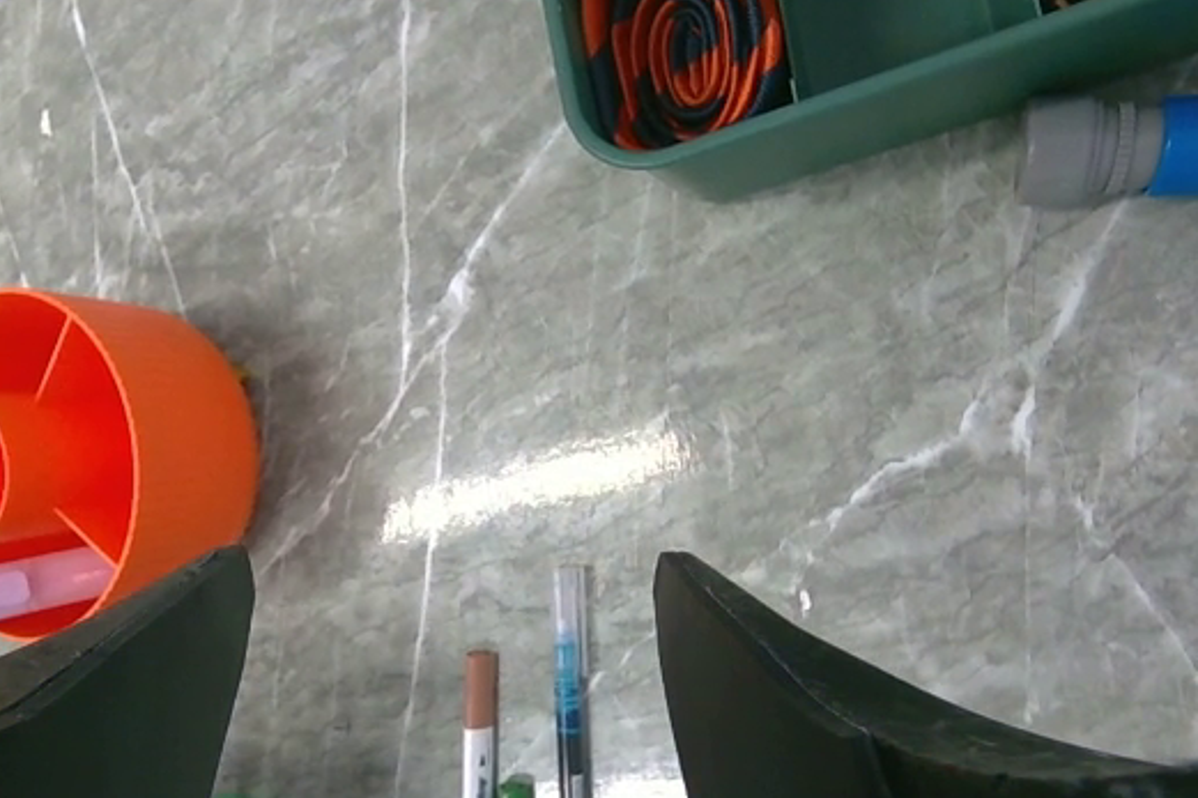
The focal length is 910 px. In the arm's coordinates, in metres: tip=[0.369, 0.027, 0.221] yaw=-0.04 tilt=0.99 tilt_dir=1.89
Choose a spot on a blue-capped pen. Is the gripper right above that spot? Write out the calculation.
Blue-capped pen: at (571, 725)
Where the gripper would land: (745, 520)
Gap right in the picture ~ -0.067 m
Gap up in the picture ~ -0.082 m
Picture right, in the arm's axes = (cos(yaw), sin(yaw)) = (cos(-0.04), sin(-0.04)) = (0.999, -0.040)
Picture up, in the arm's axes = (-sin(yaw), cos(yaw)) = (0.040, 0.999)
Move = gap right * picture right + gap up * picture up = -0.067 * (0.999, -0.040) + (-0.082) * (0.040, 0.999) = (-0.070, -0.079) m
New position = tip + move = (0.369, 0.027) + (-0.070, -0.079) = (0.299, -0.052) m
Length of the move = sqrt((-0.070)**2 + (-0.079)**2) = 0.106 m
Lined up (within 0.02 m)? 0.106 >= 0.02, so no
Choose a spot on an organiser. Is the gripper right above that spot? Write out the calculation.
Organiser: at (918, 35)
Where the gripper would land: (745, 520)
Gap right in the picture ~ 0.060 m
Gap up in the picture ~ 0.165 m
Picture right, in the arm's axes = (cos(yaw), sin(yaw)) = (cos(-0.04), sin(-0.04)) = (0.999, -0.040)
Picture up, in the arm's axes = (-sin(yaw), cos(yaw)) = (0.040, 0.999)
Move = gap right * picture right + gap up * picture up = 0.060 * (0.999, -0.040) + 0.165 * (0.040, 0.999) = (0.067, 0.162) m
New position = tip + move = (0.369, 0.027) + (0.067, 0.162) = (0.436, 0.189) m
Length of the move = sqrt(0.067**2 + 0.162**2) = 0.175 m
Lined up (within 0.02 m)? 0.175 >= 0.02, so no
